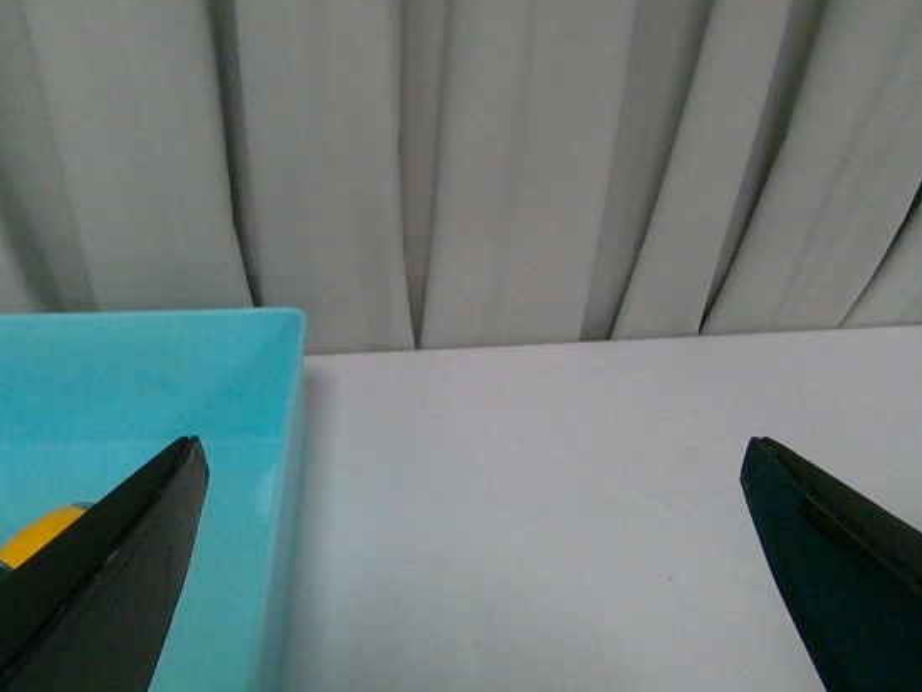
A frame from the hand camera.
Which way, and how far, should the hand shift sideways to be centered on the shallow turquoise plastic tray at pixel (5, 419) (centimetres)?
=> About 27.3 cm left, I think.
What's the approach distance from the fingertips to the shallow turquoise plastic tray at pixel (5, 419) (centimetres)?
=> It's 26.7 cm.
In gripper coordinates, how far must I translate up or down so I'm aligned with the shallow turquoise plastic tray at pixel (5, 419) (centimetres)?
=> You'd move 22.2 cm down.
